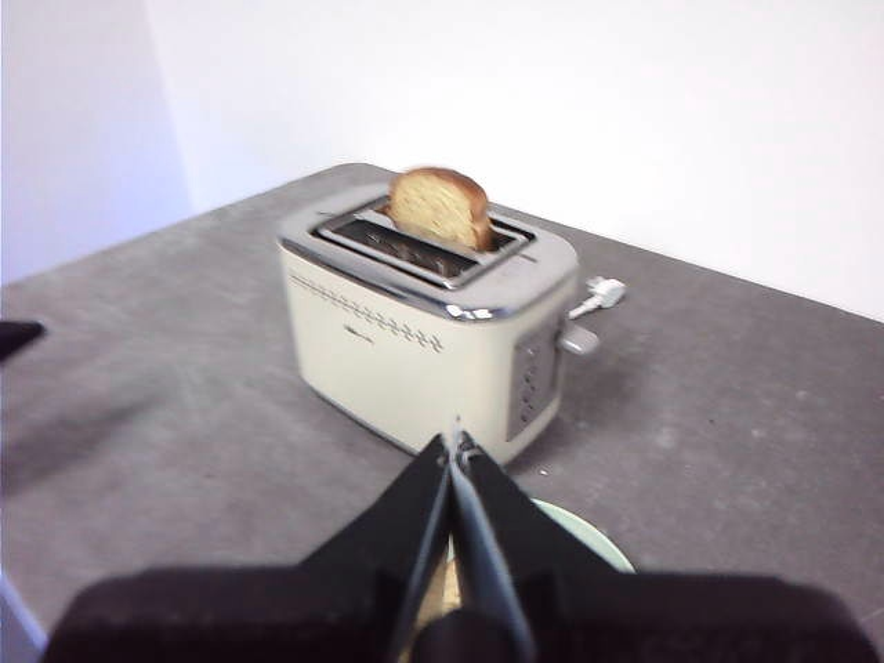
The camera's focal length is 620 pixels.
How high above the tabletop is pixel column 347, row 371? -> 73 mm
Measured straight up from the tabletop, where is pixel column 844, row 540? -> 0 mm
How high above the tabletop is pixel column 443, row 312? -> 173 mm
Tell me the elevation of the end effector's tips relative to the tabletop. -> 313 mm
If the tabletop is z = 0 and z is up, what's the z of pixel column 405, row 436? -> 33 mm
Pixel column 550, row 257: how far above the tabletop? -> 180 mm
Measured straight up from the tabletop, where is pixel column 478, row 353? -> 144 mm
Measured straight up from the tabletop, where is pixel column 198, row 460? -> 0 mm
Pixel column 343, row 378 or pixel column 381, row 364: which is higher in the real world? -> pixel column 381, row 364
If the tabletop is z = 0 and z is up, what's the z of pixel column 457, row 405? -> 93 mm
